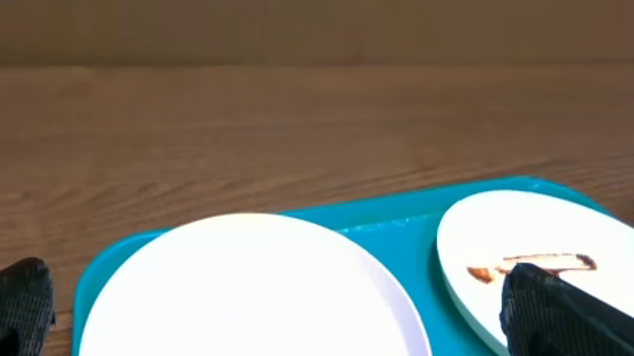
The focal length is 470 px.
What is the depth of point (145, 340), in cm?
25.8
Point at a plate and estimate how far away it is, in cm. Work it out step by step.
Pixel: (252, 296)
Opposite edges: (99, 294), (406, 294)
Size in pixels = 406 - 99 = 307 px
Physical size ~ 18.1 cm
Depth = focal length * physical size / size in pixels = 470 * 18.1 / 307 = 27.7 cm
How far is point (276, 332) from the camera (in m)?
0.273
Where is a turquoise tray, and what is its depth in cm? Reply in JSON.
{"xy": [388, 223], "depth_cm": 37.1}
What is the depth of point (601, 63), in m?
0.777
